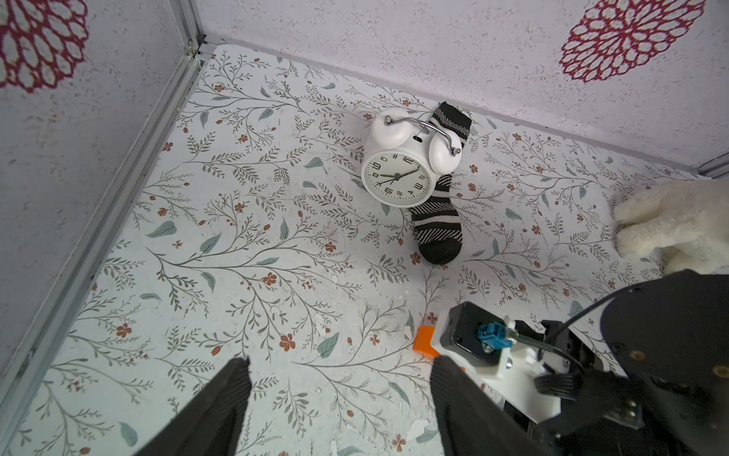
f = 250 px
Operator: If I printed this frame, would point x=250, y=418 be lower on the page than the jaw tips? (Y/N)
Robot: Y
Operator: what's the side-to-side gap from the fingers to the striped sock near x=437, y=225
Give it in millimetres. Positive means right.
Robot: 138
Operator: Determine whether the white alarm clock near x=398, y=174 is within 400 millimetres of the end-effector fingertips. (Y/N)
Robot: Y
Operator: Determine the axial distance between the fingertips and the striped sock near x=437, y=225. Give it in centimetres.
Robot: 28.3
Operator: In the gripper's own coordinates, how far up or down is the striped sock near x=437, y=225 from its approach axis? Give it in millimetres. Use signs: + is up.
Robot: -85
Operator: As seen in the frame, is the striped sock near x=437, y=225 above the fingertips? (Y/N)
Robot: Y
